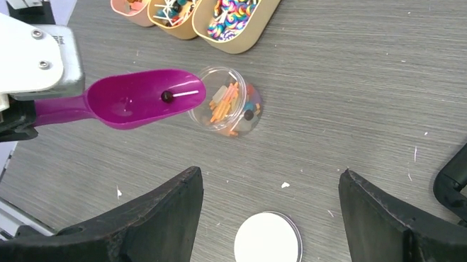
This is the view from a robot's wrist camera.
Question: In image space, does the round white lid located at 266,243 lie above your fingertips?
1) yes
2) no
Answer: 2) no

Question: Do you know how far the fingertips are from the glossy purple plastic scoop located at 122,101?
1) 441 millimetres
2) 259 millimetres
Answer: 2) 259 millimetres

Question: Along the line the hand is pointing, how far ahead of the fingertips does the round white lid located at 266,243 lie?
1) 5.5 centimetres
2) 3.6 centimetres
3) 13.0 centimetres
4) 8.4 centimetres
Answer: 1) 5.5 centimetres

